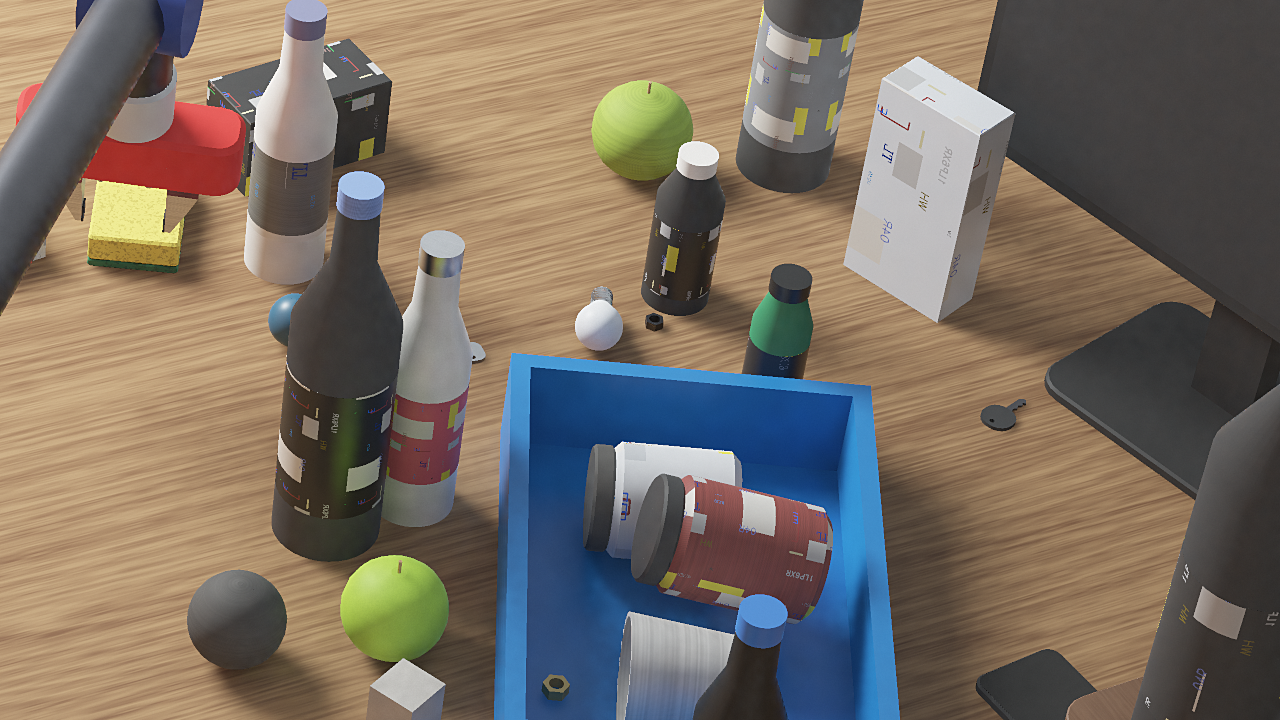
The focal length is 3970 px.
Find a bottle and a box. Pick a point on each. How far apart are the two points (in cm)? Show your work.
Bottle: at (339, 390), depth ≈ 265.1 cm
Box: at (928, 188), depth ≈ 298.5 cm
Difference in the image plane ≈ 44.4 cm
Depth difference = 298.5 - 265.1 = 33.4 cm
Total distance = √(difference in the image plane² + depth difference²) = √(44.4² + 33.4²) = 55.6 cm
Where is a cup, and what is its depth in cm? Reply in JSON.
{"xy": [666, 667], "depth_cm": 260.2}
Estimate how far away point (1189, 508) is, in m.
2.913
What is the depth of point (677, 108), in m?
3.098
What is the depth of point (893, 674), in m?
2.629
